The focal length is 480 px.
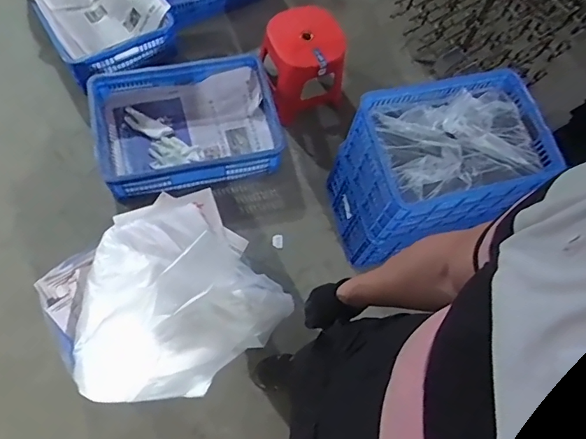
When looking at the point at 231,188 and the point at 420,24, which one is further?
the point at 420,24

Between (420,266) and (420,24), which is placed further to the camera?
(420,24)

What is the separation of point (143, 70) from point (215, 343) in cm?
99.3

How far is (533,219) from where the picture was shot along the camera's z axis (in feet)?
1.00

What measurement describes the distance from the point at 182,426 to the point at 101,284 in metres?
0.56

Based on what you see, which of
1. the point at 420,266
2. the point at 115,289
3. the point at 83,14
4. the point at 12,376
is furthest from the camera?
the point at 83,14

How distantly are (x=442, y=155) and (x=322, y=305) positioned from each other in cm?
61.3

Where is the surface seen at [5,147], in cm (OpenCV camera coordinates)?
(-101.5, -25.5, 168.7)

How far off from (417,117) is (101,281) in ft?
2.95

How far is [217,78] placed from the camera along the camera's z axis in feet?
5.55

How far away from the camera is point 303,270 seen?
1.59m

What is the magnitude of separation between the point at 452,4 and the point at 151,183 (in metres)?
1.24

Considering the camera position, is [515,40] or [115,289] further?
[515,40]

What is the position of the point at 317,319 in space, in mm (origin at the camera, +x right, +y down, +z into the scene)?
(43, 178, 855)

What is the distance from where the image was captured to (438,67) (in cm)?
187.5

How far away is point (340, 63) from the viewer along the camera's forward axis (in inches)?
67.43

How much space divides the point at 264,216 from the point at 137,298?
0.61 metres

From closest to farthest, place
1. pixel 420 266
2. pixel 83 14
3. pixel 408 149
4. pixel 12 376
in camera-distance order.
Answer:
pixel 420 266 → pixel 408 149 → pixel 12 376 → pixel 83 14

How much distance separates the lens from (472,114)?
1.27 m

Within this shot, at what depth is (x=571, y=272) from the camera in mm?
265

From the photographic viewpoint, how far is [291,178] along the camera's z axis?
167.9 centimetres

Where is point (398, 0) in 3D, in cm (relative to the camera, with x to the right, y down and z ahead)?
(39.8, -82.4, 179.8)

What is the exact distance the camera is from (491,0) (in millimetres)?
1572
